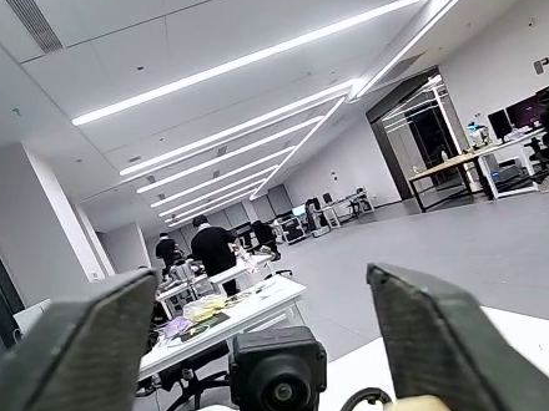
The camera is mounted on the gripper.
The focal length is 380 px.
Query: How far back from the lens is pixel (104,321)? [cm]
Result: Its depth is about 7.2 cm.
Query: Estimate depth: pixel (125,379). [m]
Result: I'd estimate 0.079 m.
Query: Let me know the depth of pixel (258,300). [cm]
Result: 170.8 cm.
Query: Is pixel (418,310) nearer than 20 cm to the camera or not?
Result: Yes
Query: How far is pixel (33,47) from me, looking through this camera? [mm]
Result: The depth is 2346 mm.
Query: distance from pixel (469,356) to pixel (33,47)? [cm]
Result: Roughly 288.0 cm.
